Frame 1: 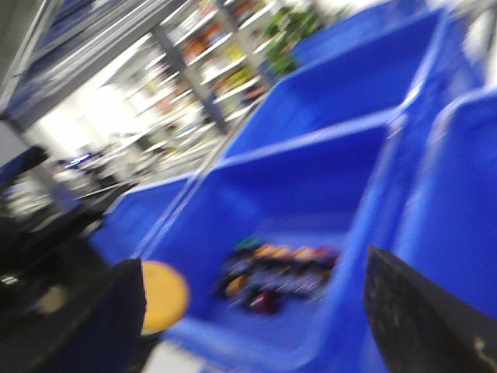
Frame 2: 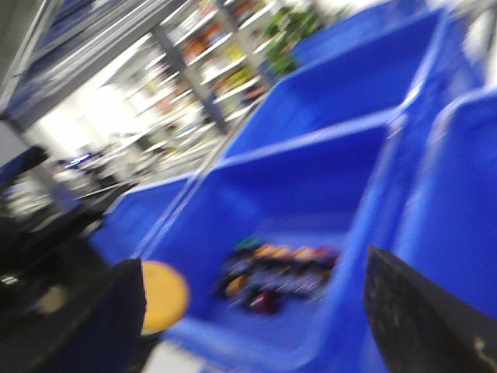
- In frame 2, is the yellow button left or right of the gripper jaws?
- Left
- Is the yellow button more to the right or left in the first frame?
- Left
